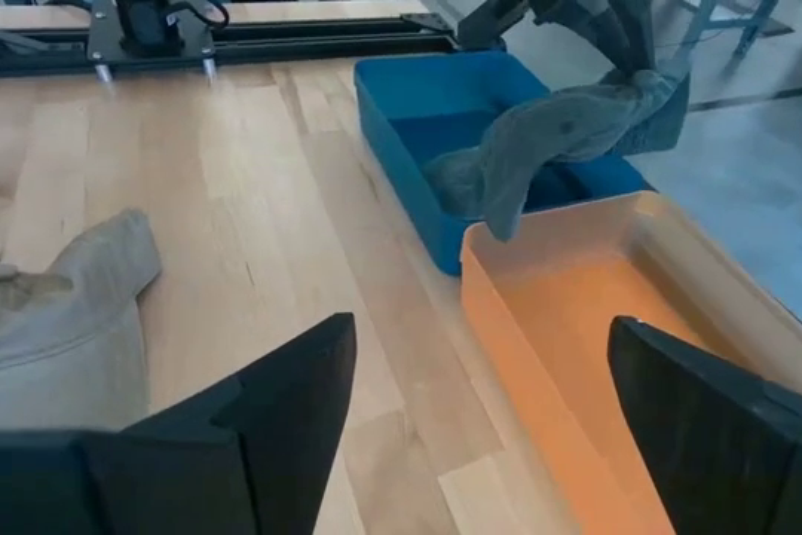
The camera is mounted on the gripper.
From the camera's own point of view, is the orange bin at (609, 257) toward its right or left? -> right
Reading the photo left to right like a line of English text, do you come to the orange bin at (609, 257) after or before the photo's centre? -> after
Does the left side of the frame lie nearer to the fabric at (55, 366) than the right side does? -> yes
